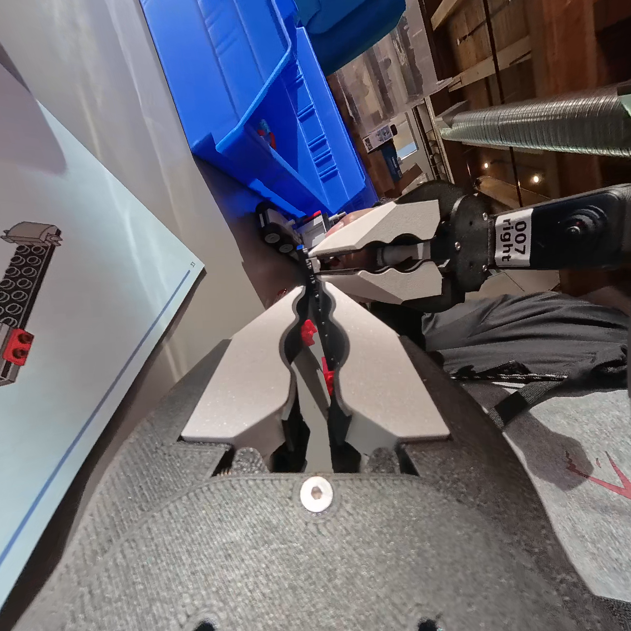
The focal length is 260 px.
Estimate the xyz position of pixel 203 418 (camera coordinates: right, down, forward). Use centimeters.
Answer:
(-2.9, 2.7, 6.8)

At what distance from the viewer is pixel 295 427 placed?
197mm

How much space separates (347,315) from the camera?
0.355ft

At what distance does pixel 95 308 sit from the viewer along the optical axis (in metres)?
0.108

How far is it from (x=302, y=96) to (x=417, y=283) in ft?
1.150

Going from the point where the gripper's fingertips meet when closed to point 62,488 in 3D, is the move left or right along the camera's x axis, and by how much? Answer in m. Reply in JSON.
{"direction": "left", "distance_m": 0.078}

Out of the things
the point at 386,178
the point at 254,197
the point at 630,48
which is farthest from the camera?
the point at 630,48

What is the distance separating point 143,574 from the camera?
0.041 metres

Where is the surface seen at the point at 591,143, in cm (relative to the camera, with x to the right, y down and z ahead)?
(221.8, -138.2, 213.1)

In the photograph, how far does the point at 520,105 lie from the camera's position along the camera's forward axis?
2.994 meters

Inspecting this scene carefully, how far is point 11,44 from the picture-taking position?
0.117 meters

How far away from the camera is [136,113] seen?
0.171 metres

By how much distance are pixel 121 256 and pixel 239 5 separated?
18.5 centimetres

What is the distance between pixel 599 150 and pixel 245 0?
316.7cm

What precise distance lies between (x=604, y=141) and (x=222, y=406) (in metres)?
3.227

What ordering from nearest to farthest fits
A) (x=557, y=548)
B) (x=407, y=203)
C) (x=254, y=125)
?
1. (x=557, y=548)
2. (x=407, y=203)
3. (x=254, y=125)

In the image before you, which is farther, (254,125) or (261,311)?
(254,125)

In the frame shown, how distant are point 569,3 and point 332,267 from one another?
420.0 centimetres

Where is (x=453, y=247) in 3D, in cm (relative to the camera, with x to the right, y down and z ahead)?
(10.0, -5.0, 19.2)

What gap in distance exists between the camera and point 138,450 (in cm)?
6.2

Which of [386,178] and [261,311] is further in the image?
[386,178]

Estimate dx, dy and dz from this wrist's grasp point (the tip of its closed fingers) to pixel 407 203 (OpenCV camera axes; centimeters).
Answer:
(5.8, -5.5, 1.6)

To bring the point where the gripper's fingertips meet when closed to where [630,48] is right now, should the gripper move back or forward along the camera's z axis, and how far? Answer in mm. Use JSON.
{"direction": "forward", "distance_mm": 2326}

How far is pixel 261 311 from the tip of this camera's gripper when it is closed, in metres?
0.078

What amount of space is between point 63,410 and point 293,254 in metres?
0.237

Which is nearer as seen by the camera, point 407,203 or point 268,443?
point 268,443

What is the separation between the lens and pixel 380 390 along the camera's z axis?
76 mm
